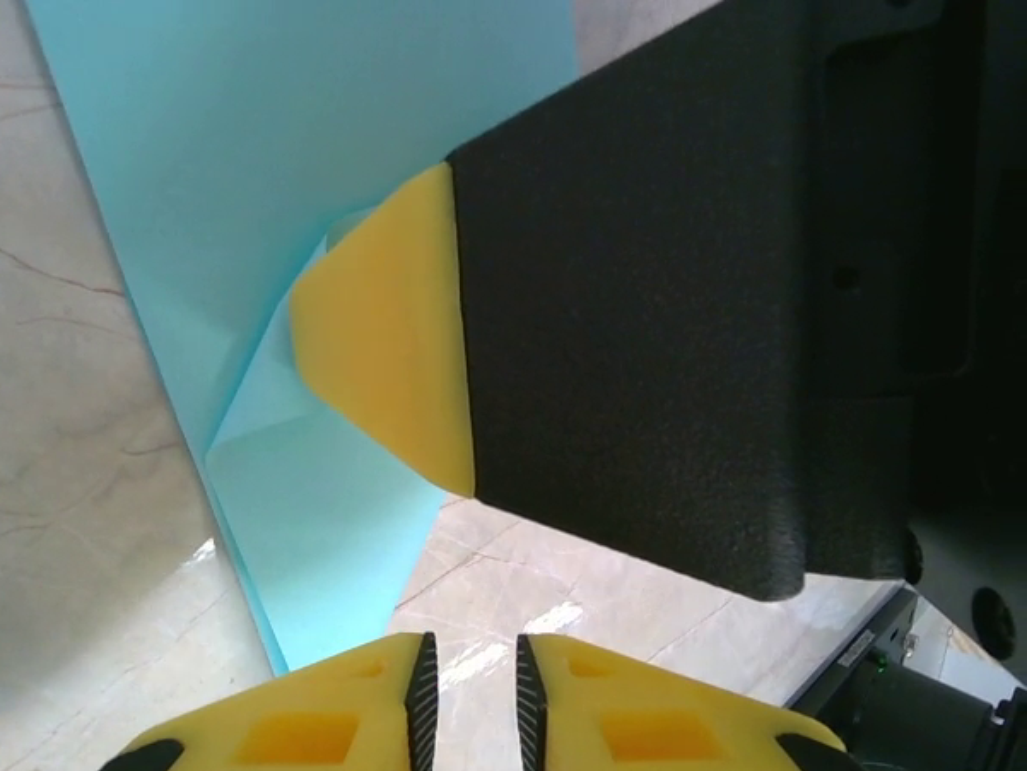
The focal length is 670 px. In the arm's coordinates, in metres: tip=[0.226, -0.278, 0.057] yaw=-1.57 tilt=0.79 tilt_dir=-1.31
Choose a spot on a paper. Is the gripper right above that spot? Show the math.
Paper: pixel (277, 153)
Going straight down, the gripper lands at: (319, 567)
Gap right in the picture ≈ -0.003 m
Gap up in the picture ≈ 0.069 m
Picture right, in the arm's axes = (cos(yaw), sin(yaw)) = (cos(-1.57), sin(-1.57)) = (0.001, -1.000)
Picture up, in the arm's axes = (-sin(yaw), cos(yaw)) = (1.000, 0.001)
Move = gap right × picture right + gap up × picture up = -0.003 × (0.001, -1.000) + 0.069 × (1.000, 0.001) = (0.069, 0.003) m
New position = tip + move = (0.226, -0.278) + (0.069, 0.003) = (0.295, -0.275) m
Length of the move = √(0.069² + 0.003²) = 0.069 m
Lined up (within 0.02 m)? 0.069 ≥ 0.02, so no
